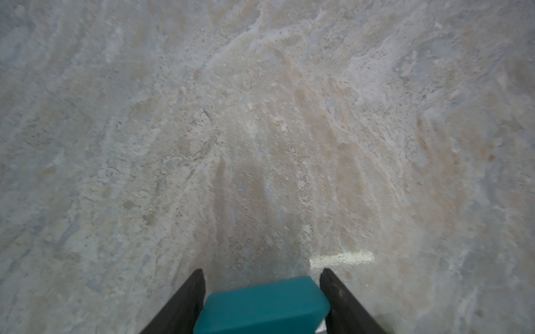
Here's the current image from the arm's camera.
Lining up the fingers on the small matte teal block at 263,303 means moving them 0.0 centimetres right and 0.2 centimetres down.
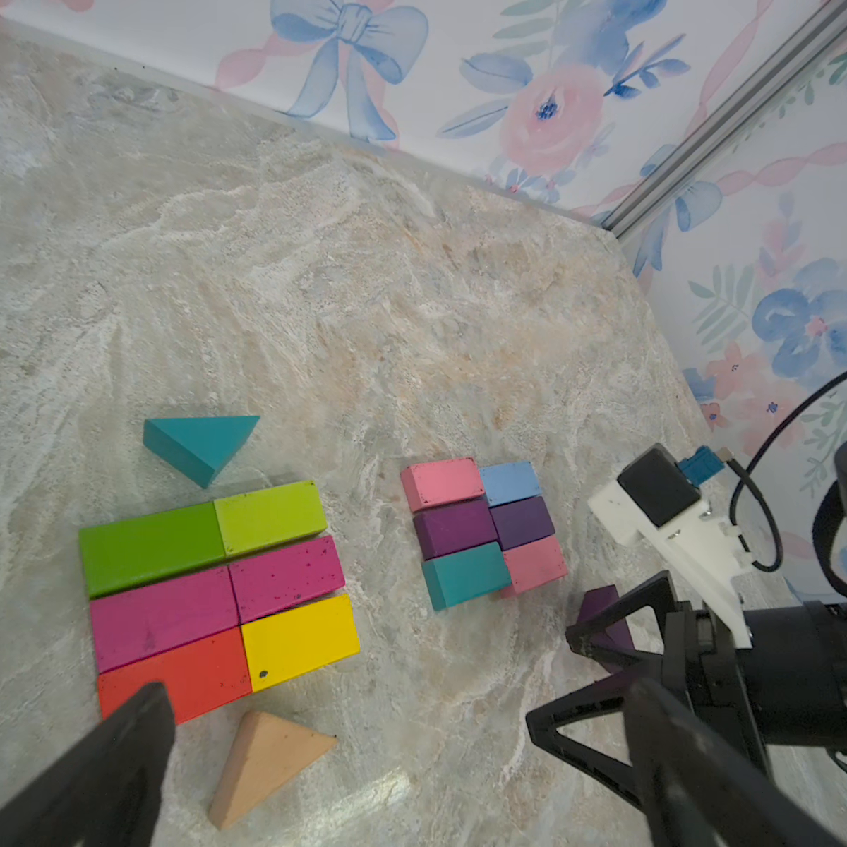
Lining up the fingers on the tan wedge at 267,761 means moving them 5.9 centimetres left and 12.5 centimetres down.
